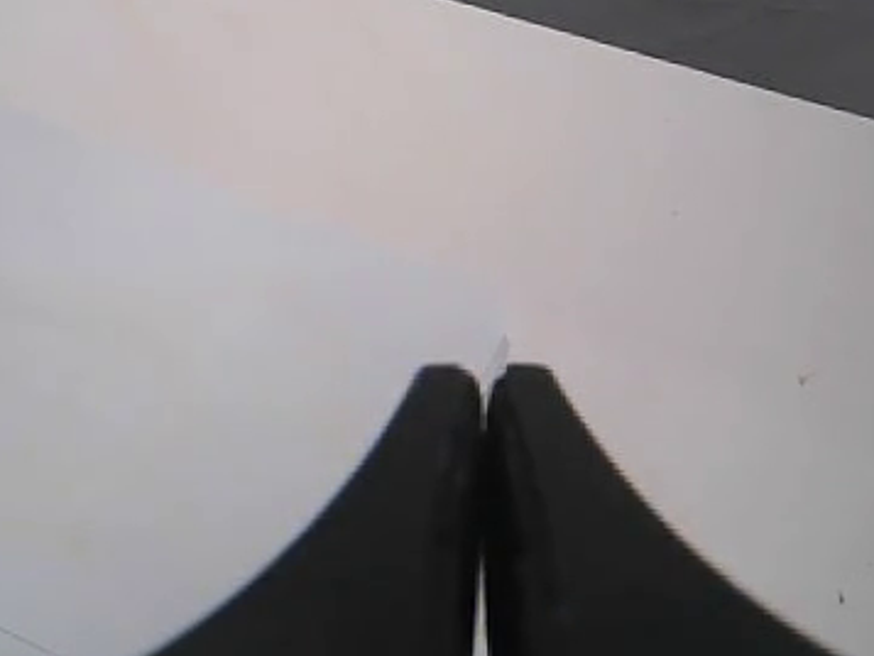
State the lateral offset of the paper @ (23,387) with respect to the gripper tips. left 6.5 inches
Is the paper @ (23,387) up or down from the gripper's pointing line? down
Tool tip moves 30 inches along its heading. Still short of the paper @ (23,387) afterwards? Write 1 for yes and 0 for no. 0
